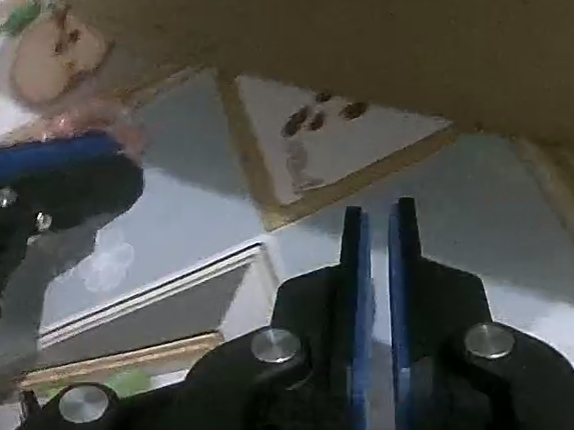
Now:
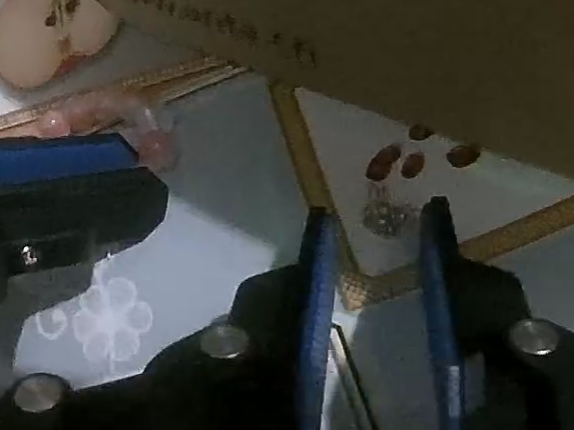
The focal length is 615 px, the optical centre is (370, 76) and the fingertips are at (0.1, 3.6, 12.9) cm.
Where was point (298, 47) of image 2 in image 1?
[239, 47]
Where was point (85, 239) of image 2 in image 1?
[83, 207]
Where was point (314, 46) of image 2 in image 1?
[251, 46]
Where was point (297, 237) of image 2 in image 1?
[234, 184]
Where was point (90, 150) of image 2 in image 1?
[84, 144]
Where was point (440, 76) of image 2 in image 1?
[343, 57]
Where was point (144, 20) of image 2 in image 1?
[128, 40]
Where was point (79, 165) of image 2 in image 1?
[76, 154]
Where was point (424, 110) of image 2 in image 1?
[330, 82]
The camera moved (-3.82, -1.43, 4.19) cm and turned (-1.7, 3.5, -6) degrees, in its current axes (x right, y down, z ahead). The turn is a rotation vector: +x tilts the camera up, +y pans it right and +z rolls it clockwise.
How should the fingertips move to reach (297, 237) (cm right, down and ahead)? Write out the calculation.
In image 1: (234, 184)
Lens distortion: small
Corrected for the turn = (234, 184) rotated by (1.7, -3.5, 6) degrees = (185, 150)
Disparity in x = 185 - 297 = -112 px
Pixels from centre = 185 - 370 = -185 px
Depth = (focal length * move right - pixels from centre * move ahead) / disparity = (615 * (-3.82) - (-185) * 4.19) / (-112) = (-2349.3 - (-775.15)) / (-112) = -1574.15 / (-112) = 14.1 cm
Right of the camera = (x - centre x) * depth / focal length = (297 - 370) * 14.1 / 615 = -1.7 cm
Down from the camera = (y - centre y) * depth / focal length = (237 - 76) * 14.1 / 615 = 3.7 cm
From the fingertips = (right, down, depth) - fingertips = (-1.7, 3.7, 14.1) - (0.1, 3.6, 12.9) = (-1.8, 0.1, 1.2) cm
Between the fingers? maybe
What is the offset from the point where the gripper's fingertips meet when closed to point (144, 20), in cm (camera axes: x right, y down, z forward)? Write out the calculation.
In image 1: (128, 40)
Lens distortion: too large to triangulate
Estimated depth ~ 17.7 cm
Right of the camera ~ -6.8 cm
Down from the camera ~ -1.7 cm
From the fingertips = (right, down, depth) - fingertips = (-6.8, -1.7, 17.7) - (0.1, 3.6, 12.9) = (-6.9, -5.3, 4.8) cm
Between the fingers? no
